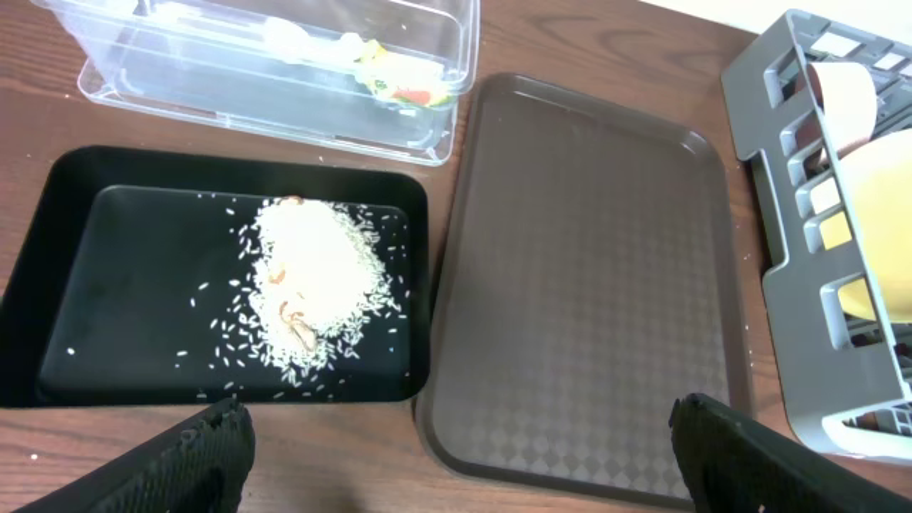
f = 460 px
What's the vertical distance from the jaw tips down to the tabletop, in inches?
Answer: around 10.6 in
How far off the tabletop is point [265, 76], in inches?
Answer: around 2.6 in
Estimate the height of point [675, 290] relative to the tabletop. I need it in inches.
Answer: around 0.0 in
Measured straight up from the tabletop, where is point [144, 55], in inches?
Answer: around 2.2 in
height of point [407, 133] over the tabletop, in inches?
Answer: around 0.8 in
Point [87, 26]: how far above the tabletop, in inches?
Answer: around 2.8 in
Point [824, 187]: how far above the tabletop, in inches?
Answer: around 3.2 in
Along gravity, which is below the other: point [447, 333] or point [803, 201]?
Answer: point [447, 333]
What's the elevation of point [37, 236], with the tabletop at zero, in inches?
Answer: around 1.2 in
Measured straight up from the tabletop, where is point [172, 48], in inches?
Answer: around 2.9 in
